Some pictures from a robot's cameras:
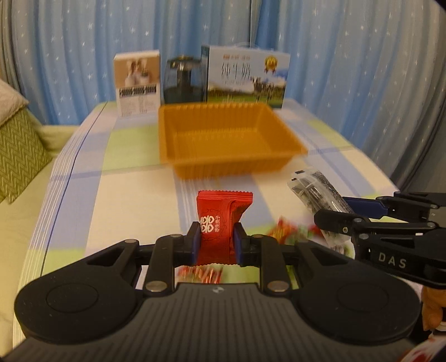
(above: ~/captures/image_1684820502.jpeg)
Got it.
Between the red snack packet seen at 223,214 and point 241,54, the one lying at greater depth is point 241,54.
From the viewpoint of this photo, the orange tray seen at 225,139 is 19 inches away.
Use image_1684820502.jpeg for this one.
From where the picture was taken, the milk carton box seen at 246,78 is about 24 inches away.
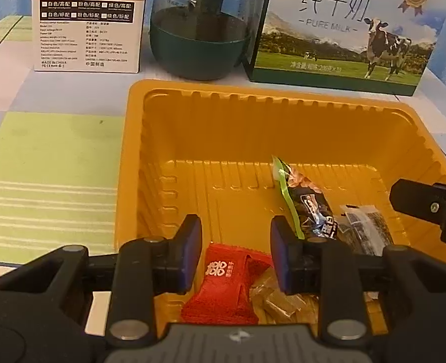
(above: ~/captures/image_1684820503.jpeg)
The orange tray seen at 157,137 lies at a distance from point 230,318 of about 6 inches.
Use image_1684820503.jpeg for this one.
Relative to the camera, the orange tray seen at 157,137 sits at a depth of 12 inches.
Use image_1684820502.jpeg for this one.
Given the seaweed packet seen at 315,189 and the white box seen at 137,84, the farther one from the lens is the white box.
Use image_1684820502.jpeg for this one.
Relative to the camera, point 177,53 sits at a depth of 30 inches.
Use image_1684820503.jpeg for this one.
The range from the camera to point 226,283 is 9 inches.
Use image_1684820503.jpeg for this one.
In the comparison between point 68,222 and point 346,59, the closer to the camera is point 68,222.
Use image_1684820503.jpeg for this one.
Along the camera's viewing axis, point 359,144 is 14 inches out.
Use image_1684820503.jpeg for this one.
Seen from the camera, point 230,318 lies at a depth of 9 inches.
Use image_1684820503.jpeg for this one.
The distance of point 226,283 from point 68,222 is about 5 inches.
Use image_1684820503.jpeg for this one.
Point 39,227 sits 10 inches from the camera.
